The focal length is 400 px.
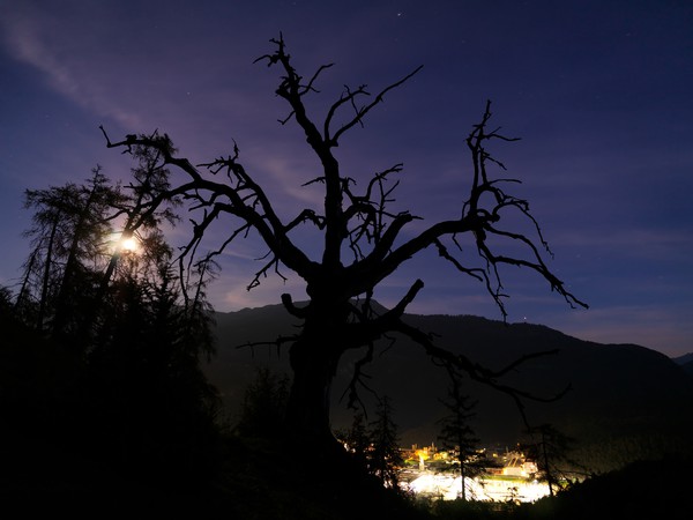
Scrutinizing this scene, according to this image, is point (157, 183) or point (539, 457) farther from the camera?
point (539, 457)

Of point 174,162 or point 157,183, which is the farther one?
point 157,183

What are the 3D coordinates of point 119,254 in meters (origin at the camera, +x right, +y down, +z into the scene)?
(-10.60, -0.24, 18.59)

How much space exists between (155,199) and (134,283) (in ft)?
7.38

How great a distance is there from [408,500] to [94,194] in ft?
67.7

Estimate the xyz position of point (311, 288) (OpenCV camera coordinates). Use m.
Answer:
(-0.68, 0.54, 7.66)

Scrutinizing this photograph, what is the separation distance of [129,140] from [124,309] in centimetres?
302

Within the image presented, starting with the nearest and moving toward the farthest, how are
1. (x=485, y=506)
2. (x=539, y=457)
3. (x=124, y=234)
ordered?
(x=124, y=234) < (x=485, y=506) < (x=539, y=457)

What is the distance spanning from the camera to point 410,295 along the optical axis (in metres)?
7.31

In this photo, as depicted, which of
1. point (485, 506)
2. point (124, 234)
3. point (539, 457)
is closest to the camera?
point (124, 234)

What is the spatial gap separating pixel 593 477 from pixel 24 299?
2269cm

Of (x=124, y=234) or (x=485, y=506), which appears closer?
(x=124, y=234)

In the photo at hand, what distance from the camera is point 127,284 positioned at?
19.6 ft

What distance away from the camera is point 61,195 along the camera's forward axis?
1994 cm

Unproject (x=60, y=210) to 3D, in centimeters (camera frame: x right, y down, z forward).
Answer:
(-1424, -245, 1983)

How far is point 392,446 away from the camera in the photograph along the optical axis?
137ft

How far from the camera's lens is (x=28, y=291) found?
61.8 feet

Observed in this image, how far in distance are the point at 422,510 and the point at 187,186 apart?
24.9ft

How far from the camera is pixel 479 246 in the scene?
8094 millimetres

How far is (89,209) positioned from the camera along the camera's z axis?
67.0 feet

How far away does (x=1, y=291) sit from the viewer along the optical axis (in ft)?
50.2

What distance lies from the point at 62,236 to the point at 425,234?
19864mm

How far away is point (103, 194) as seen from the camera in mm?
20438
